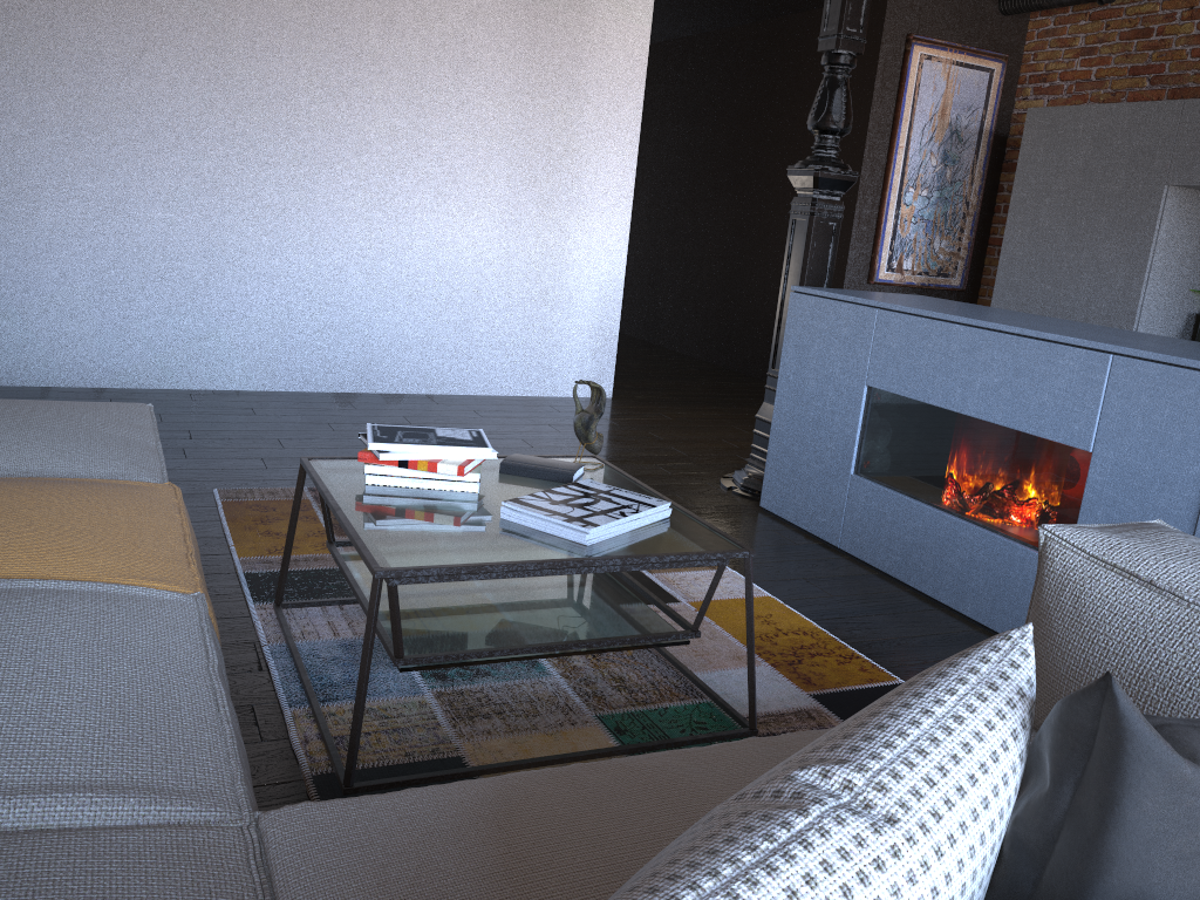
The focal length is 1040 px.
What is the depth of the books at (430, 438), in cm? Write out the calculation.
Edges: (366, 438), (487, 438)
True size ≈ 27.1 cm
Size in the image = 487 − 366 = 121 px
Depth = focal length × true size / size in the image = 1040 × 27.1 / 121 = 232.9 cm
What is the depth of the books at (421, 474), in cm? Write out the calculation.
Edges: (364, 468), (480, 477)
True size ≈ 26.1 cm
Size in the image = √((480 − 364)² + (477 − 468)²) = 116 px
Depth = focal length × true size / size in the image = 1040 × 26.1 / 116 = 234.0 cm
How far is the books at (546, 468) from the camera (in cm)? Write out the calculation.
Edges: (500, 462), (583, 474)
True size ≈ 20.0 cm
Size in the image = √((583 − 500)² + (474 − 462)²) = 84 px
Depth = focal length × true size / size in the image = 1040 × 20.0 / 84 = 247.6 cm
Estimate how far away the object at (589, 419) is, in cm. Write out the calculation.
Edges: (589, 380), (589, 469)
True size ≈ 22.1 cm
Size in the image = 469 − 380 = 89 px
Depth = focal length × true size / size in the image = 1040 × 22.1 / 89 = 258.2 cm
